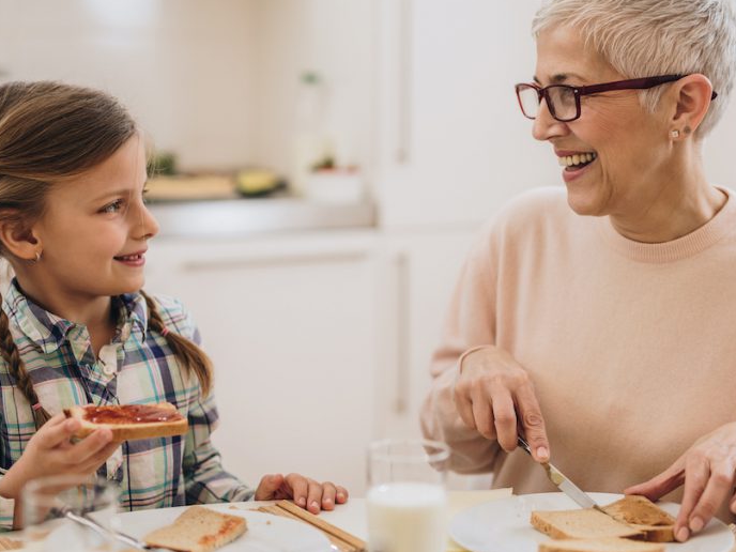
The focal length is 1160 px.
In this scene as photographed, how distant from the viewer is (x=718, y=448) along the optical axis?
51.2 inches

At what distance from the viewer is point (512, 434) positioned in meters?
1.46

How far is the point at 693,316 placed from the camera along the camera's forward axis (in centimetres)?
159

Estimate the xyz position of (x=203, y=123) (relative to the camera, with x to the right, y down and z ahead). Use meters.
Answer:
(-0.49, -0.45, 3.47)

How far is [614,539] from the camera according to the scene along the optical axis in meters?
1.18

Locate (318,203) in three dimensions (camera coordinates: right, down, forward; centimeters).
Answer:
(-12, -18, 292)

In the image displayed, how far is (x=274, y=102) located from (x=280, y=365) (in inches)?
34.7

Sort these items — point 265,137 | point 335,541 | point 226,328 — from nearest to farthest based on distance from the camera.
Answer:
point 335,541, point 226,328, point 265,137

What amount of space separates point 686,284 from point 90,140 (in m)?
0.82

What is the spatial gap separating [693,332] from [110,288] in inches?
30.8

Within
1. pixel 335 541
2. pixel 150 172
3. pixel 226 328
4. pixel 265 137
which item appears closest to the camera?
pixel 335 541

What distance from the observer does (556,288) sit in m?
1.71

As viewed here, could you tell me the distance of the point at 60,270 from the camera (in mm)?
1512

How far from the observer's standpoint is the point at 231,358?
285 cm

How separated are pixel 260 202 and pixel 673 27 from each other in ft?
4.93

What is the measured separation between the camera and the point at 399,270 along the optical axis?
3021 millimetres

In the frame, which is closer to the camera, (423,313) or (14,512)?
(14,512)

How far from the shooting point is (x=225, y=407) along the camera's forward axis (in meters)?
2.84

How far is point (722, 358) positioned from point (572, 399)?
21 centimetres

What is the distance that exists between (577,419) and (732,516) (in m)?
0.26

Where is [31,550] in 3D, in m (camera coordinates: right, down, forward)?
(-0.26, 0.21, 0.91)

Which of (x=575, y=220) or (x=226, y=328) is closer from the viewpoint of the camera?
(x=575, y=220)

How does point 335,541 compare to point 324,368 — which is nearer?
point 335,541
